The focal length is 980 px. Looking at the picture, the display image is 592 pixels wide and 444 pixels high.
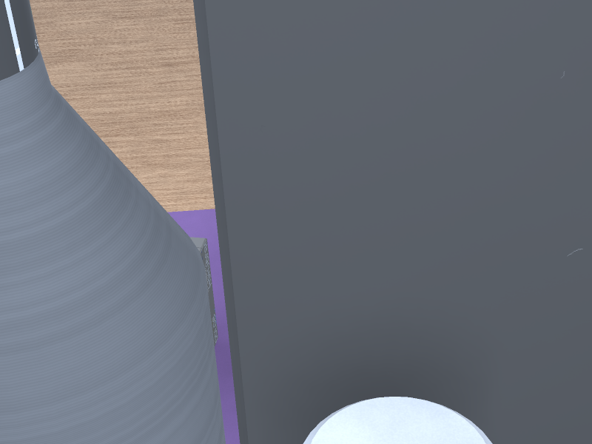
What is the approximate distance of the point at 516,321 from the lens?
1.281 feet

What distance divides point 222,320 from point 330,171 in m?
0.26

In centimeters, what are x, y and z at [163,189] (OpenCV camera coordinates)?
(-33.4, -8.3, 247.9)

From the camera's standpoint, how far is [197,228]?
0.67 meters

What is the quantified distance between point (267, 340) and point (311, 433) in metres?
0.04

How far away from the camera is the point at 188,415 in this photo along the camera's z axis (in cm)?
23.4

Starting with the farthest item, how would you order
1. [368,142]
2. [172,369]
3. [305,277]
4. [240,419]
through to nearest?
[240,419]
[305,277]
[368,142]
[172,369]

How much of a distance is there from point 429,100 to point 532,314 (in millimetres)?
109

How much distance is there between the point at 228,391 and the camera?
53.8 cm

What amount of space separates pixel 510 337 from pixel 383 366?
0.05m

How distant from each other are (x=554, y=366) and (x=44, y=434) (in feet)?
0.84

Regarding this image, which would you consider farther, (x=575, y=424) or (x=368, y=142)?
(x=575, y=424)

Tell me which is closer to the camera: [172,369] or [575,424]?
[172,369]

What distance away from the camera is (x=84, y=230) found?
0.21m

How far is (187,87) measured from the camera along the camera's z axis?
2944mm

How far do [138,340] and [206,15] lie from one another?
130 millimetres

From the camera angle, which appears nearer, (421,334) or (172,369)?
(172,369)

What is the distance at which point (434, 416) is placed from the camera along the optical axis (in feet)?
1.20

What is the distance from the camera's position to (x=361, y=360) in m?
0.40

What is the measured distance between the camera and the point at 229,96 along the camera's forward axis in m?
0.32

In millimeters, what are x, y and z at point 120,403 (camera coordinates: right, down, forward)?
(-38, 39, 212)

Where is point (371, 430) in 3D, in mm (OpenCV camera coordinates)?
(28, 77, 362)

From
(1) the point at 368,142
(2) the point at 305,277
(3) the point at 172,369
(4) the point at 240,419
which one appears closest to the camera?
(3) the point at 172,369
